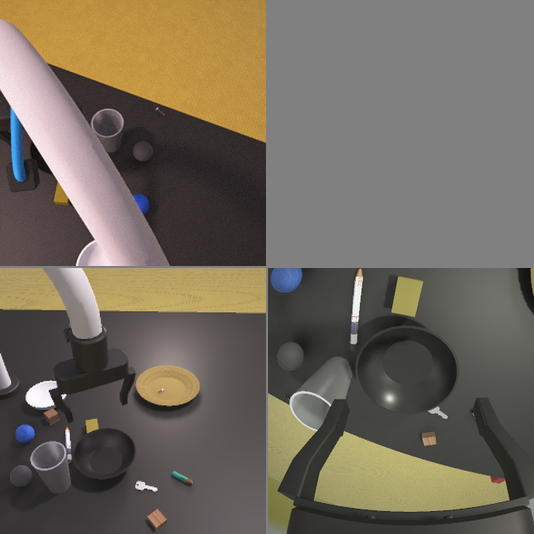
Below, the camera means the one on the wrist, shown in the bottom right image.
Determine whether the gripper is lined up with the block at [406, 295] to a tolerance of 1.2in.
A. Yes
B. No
B.
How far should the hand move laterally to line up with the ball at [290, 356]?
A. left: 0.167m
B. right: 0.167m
A.
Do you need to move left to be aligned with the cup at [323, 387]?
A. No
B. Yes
B.
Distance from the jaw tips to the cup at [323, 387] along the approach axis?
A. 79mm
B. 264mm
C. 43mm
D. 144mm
C.
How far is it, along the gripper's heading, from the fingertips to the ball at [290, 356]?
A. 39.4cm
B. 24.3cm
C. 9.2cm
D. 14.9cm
C.
